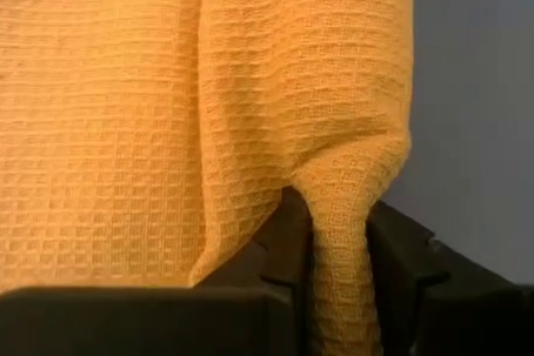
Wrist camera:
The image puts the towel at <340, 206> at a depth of 84 mm.
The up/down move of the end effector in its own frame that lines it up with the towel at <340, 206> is 15 mm up.
